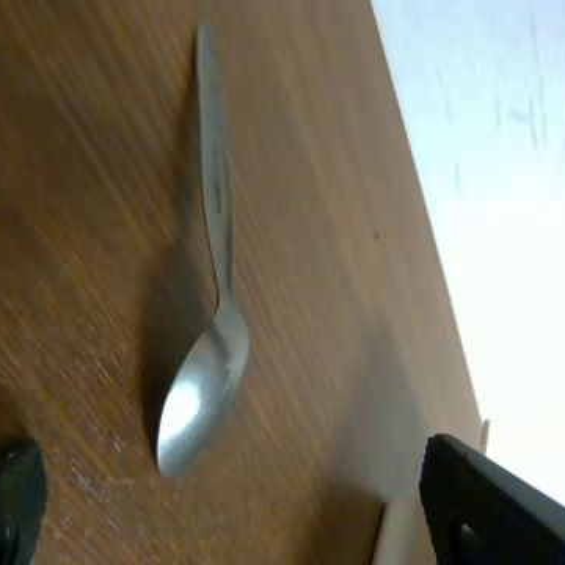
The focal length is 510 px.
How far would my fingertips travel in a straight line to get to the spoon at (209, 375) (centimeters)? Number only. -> 4.2
